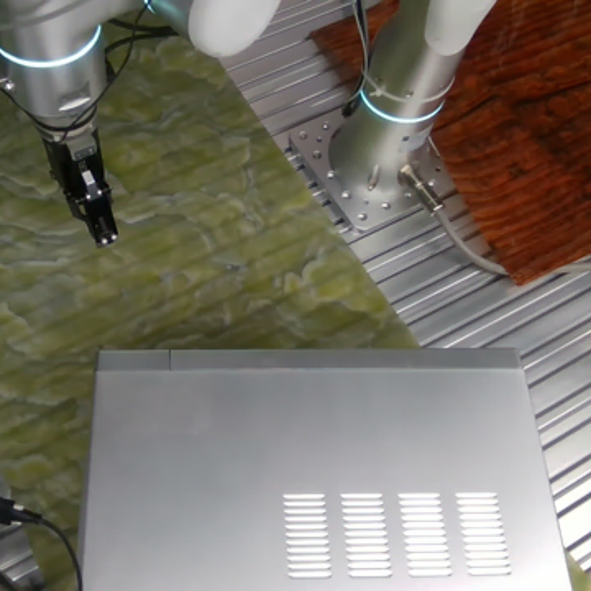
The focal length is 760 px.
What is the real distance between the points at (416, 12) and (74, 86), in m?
0.459
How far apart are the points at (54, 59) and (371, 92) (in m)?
0.549
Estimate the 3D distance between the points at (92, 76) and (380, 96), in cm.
49.3
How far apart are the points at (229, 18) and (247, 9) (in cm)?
1.9
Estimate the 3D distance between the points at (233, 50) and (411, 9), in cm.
38.0
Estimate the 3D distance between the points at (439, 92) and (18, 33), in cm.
62.4
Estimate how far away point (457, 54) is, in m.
0.988
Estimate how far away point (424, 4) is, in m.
0.900
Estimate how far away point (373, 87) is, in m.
1.066
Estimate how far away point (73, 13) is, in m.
0.642
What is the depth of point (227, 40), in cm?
63.7
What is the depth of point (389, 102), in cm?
106.0
